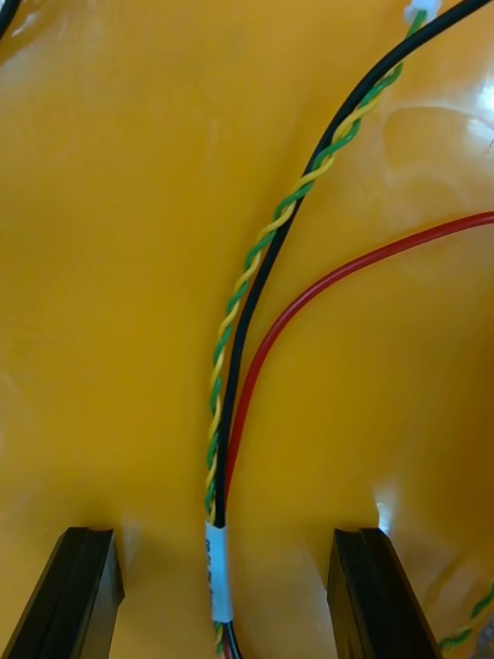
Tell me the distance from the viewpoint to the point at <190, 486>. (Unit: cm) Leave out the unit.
9.9
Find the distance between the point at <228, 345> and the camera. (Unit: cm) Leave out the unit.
9.1
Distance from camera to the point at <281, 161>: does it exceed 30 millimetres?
Yes.
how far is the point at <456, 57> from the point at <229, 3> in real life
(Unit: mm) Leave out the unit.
38
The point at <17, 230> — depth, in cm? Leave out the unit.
8.2
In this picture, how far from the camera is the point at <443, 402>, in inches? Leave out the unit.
3.8
